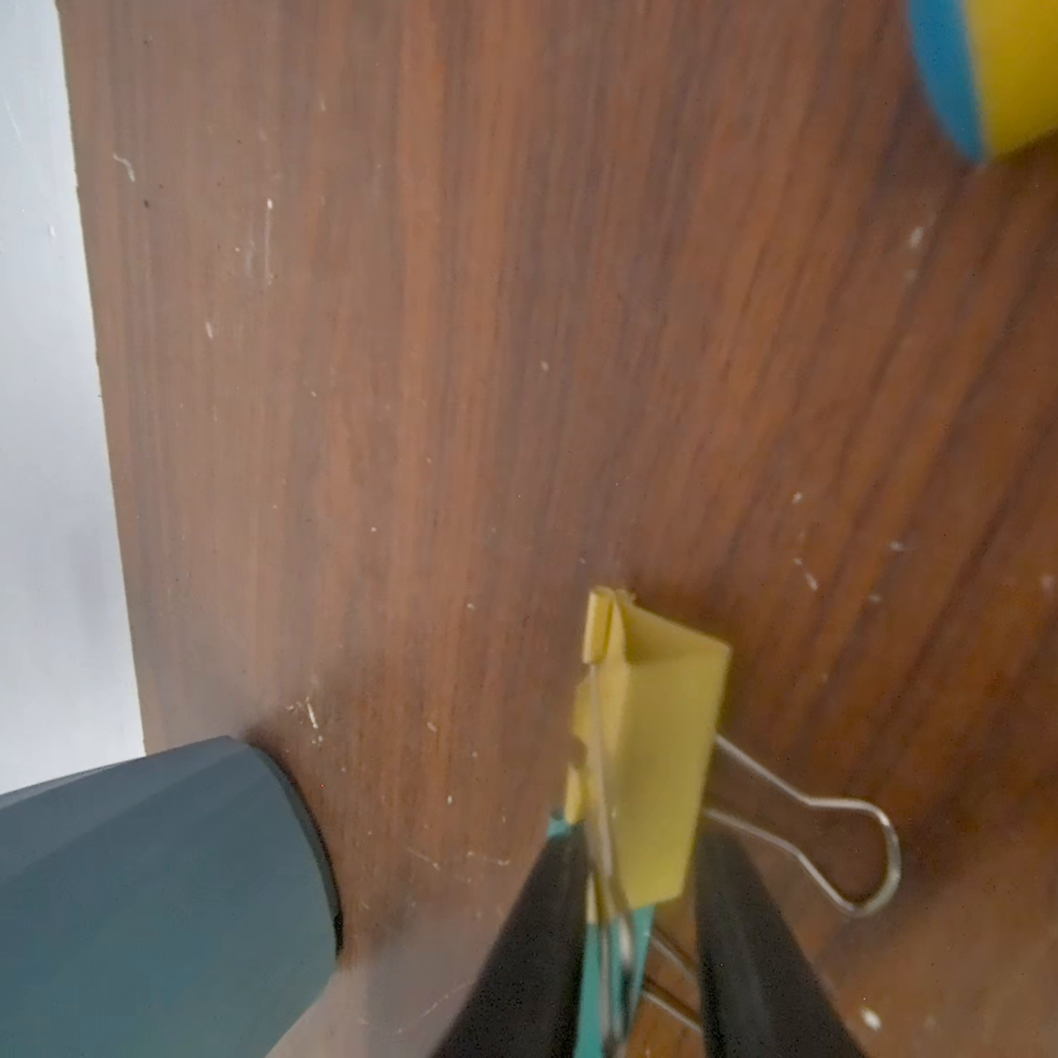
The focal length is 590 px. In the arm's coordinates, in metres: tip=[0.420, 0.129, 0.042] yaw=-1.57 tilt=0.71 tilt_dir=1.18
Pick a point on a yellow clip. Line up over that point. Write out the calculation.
Yellow clip: at (645, 751)
Spot straight below the gripper: (619, 872)
Gap right in the image ≈ -0.001 m
Gap up in the image ≈ 0.016 m
Image right, in the arm's axes = (cos(yaw), sin(yaw)) = (cos(-1.57), sin(-1.57)) = (0.001, -1.000)
Image up, in the arm's axes = (-sin(yaw), cos(yaw)) = (1.000, 0.001)
Move = gap right × image right + gap up × image up = -0.001 × (0.001, -1.000) + 0.016 × (1.000, 0.001) = (0.016, 0.001) m
Target = tip + move = (0.420, 0.129) + (0.016, 0.001) = (0.436, 0.130) m
Length of the move = √(0.016² + 0.001²) = 0.016 m
Already lined up (within 0.02 m)? 0.016 < 0.02, so yes
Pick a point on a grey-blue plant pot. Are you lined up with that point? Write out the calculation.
Grey-blue plant pot: at (15, 914)
Spot straight below the gripper: (619, 872)
Gap right in the image ≈ -0.161 m
Gap up in the image ≈ -0.059 m
Image right, in the arm's axes = (cos(yaw), sin(yaw)) = (cos(-1.57), sin(-1.57)) = (0.001, -1.000)
Image up, in the arm's axes = (-sin(yaw), cos(yaw)) = (1.000, 0.001)
Move = gap right × image right + gap up × image up = -0.161 × (0.001, -1.000) + (-0.059) × (1.000, 0.001) = (-0.059, 0.161) m
Target = tip + move = (0.420, 0.129) + (-0.059, 0.161) = (0.361, 0.290) m
Length of the move = √((-0.059)² + 0.161²) = 0.171 m
Lined up (within 0.02 m)? 0.171 ≥ 0.02, so no
